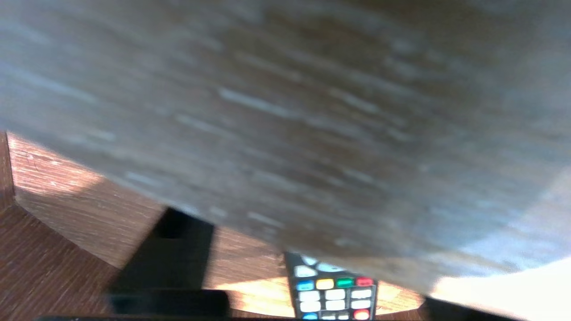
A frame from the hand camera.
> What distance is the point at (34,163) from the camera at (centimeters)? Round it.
14 centimeters from the camera.
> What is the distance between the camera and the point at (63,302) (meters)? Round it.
The depth is 0.14 meters.
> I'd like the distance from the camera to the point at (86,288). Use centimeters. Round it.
I'd say 16 centimeters.
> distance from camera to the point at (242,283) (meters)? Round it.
0.18 meters.
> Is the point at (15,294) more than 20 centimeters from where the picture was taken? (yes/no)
No.
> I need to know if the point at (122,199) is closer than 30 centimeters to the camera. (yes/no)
Yes.
